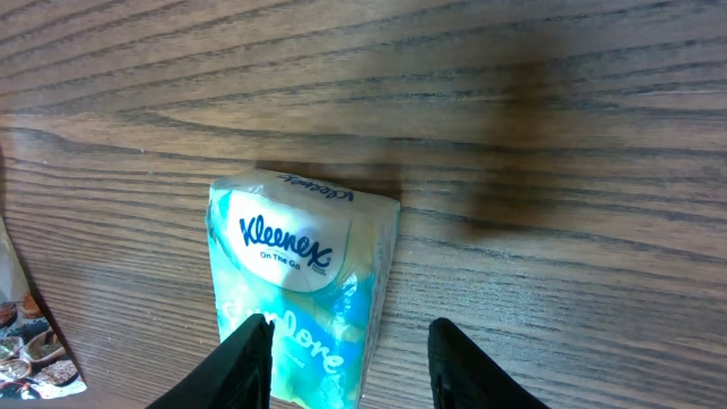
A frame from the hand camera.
[request] Estimate the distance from the camera to the spot at pixel (486, 22). I need it in m. Roughly is fine. Format: JSON
[reply] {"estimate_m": 0.09}
[request] Please verify whether the lens is less than 0.2 metres from the spot at pixel (315, 119). Format: JSON
[reply] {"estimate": true}
[request] Of the two, the spot at pixel (189, 159) and the spot at pixel (415, 170), which one is farther back? Format: JSON
[reply] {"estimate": "spot at pixel (189, 159)"}
[request] Can you tell how far the spot at pixel (25, 163) is from the camera, in m? Roughly is fine. Format: JSON
[reply] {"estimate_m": 0.16}
[request] In this picture, how far from the camera is the spot at pixel (506, 74), in m? Roughly is fine. Format: JSON
[reply] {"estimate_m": 0.09}
